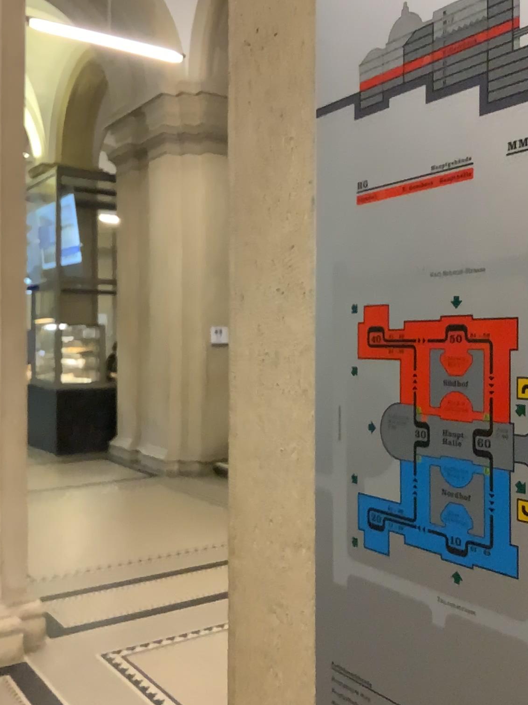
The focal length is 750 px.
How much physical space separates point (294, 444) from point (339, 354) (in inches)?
5.7

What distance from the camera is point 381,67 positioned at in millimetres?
734

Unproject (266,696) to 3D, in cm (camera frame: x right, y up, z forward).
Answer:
(0, -43, 94)

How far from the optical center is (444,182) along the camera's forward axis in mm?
666

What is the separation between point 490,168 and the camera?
62 cm

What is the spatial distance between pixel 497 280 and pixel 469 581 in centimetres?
26

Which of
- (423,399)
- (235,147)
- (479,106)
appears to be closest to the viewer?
(479,106)

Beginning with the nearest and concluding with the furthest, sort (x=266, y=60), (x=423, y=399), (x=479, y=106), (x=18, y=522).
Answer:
1. (x=479, y=106)
2. (x=423, y=399)
3. (x=266, y=60)
4. (x=18, y=522)

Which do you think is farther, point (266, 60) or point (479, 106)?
point (266, 60)

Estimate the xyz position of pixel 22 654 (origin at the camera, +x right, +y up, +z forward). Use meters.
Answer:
(-1.25, -1.56, 3.94)

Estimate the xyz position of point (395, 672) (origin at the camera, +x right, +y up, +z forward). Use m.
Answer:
(0.13, -0.31, 0.73)

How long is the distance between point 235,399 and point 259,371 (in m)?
0.07

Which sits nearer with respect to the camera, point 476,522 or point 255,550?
point 476,522

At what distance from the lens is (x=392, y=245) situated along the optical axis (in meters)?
0.72

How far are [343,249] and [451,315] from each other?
17cm

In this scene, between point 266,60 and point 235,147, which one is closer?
point 266,60

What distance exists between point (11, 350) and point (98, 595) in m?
1.71

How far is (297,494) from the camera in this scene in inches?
34.6

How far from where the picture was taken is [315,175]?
2.73ft

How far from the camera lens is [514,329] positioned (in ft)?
1.98

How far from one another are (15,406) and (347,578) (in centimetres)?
356

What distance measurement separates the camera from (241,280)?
97 centimetres

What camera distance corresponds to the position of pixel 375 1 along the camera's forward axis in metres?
0.74
